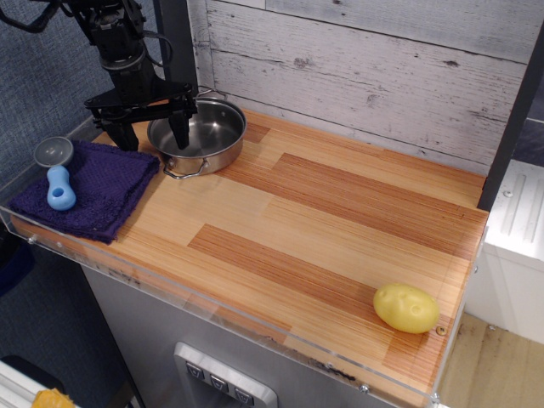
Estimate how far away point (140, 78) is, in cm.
45.8
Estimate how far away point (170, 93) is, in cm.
48.2
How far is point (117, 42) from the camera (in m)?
0.429
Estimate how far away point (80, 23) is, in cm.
41.6
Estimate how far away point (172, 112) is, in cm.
48.8
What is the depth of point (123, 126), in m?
0.509
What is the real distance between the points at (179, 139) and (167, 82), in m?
0.057
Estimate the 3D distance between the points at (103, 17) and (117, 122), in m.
0.101
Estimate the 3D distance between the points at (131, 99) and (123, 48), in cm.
5.3
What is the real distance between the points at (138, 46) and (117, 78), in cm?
3.4
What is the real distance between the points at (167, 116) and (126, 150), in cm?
6.1
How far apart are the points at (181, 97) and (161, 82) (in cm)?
2.3
